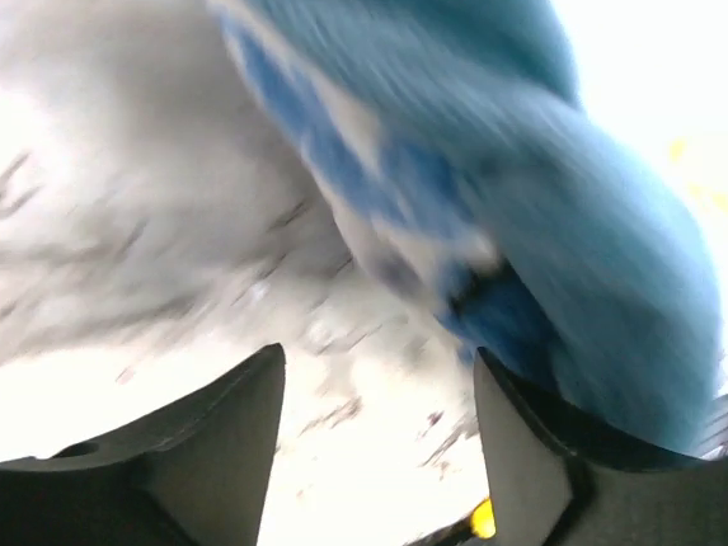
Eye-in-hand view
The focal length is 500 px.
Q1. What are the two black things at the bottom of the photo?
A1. They are the gripper's fingers.

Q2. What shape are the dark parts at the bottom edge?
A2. They are angular and taper upward to blunt tips.

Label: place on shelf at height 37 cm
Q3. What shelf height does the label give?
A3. 37 cm

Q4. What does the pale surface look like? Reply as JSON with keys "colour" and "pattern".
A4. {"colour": "white and grey", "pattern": "blurry darker marks"}

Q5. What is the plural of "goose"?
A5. The plural of "goose" is "geese".

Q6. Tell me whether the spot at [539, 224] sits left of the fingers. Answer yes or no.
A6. No.

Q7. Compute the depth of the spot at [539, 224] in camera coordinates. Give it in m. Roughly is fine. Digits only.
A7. 0.10

